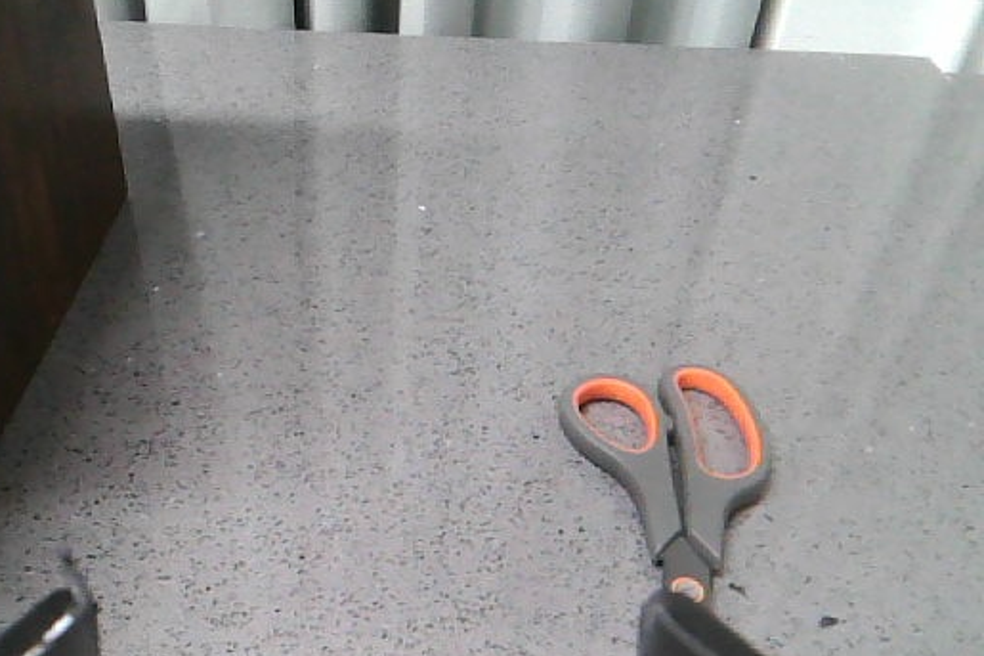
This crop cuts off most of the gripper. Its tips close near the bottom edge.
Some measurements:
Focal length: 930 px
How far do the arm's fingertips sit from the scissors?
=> approx. 0.245 meters
